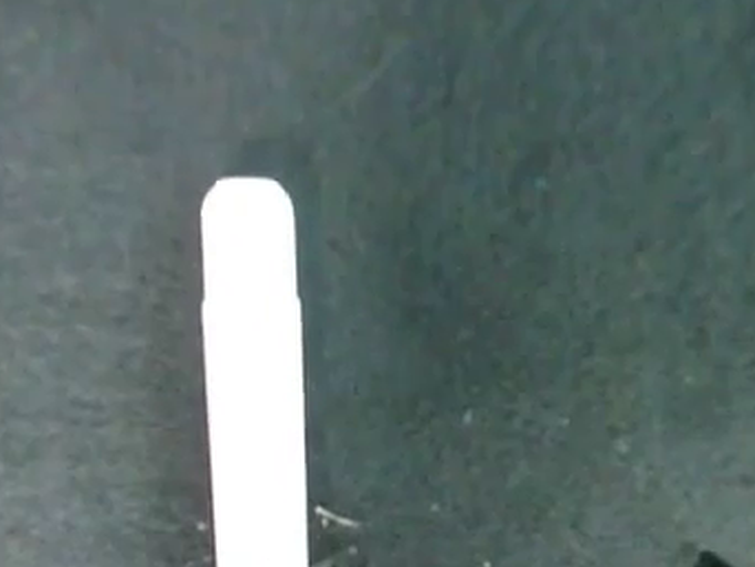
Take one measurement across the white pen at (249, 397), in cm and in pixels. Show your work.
Actual span ≈ 1.5 cm
Edge pixels: (206, 400), (303, 395)
Span in pixels = √((303 - 206)² + (400 - 395)²) = 97 px
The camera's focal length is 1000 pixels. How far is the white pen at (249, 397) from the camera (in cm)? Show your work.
Depth = focal length × actual span / span in pixels = 1000 × 1.5 / 97 = 15.5 cm
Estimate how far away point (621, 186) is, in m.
0.15
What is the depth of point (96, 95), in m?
0.14
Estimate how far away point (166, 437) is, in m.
0.16
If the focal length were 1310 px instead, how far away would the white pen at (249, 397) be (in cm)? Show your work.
Depth = focal length × actual span / span in pixels = 1310 × 1.5 / 97 = 20.3 cm
